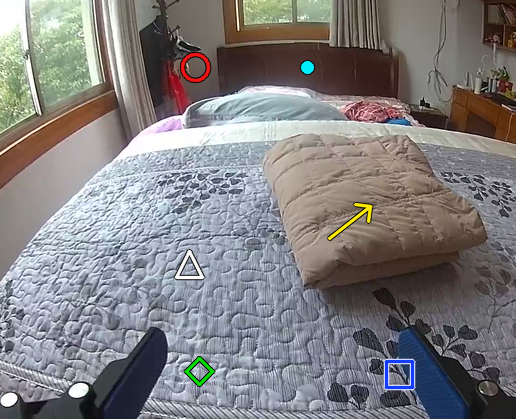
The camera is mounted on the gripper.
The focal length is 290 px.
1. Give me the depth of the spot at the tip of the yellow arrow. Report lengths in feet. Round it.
1 ft
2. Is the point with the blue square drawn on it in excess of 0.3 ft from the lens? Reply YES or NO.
YES
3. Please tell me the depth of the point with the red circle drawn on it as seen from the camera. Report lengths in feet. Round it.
9 ft
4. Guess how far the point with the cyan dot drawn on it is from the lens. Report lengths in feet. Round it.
8 ft
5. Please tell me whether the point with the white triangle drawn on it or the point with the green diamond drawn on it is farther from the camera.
the point with the white triangle drawn on it
